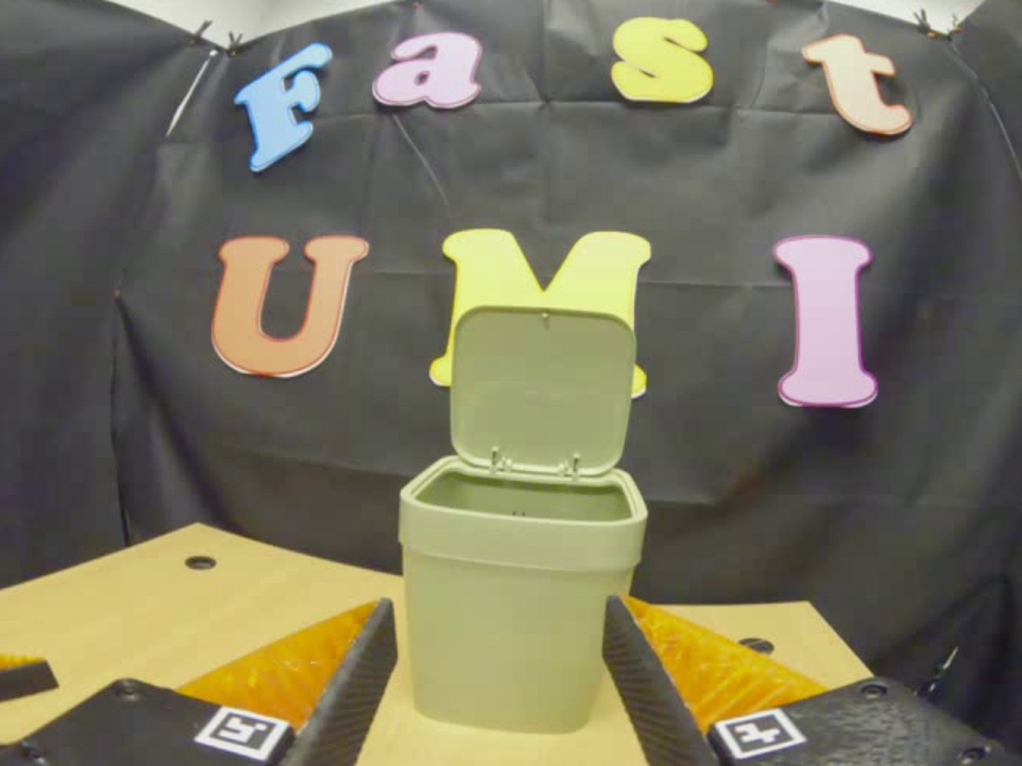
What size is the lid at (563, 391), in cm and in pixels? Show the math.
True size: about 19.2 cm
Edges: (451, 384), (630, 396)
Apparent size = sqrt((630 - 451)^2 + (396 - 384)^2) = 179 px
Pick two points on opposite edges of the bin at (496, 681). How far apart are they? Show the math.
True size: about 18.9 cm
Edges: (399, 511), (644, 526)
Apparent size = sqrt((644 - 399)^2 + (526 - 511)^2) = 245 px
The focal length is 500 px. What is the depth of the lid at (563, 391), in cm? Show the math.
Depth = focal length * true size / apparent size = 500 * 19.2 / 179 = 53.6 cm
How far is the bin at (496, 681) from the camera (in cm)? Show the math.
Depth = focal length * true size / apparent size = 500 * 18.9 / 245 = 38.6 cm
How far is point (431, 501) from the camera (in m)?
0.450
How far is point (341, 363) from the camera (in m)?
0.815
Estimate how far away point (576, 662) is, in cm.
36.9
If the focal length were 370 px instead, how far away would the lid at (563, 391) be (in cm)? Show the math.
Depth = focal length * true size / apparent size = 370 * 19.2 / 179 = 39.7 cm
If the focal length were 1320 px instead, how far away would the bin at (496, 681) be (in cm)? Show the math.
Depth = focal length * true size / apparent size = 1320 * 18.9 / 245 = 101.8 cm
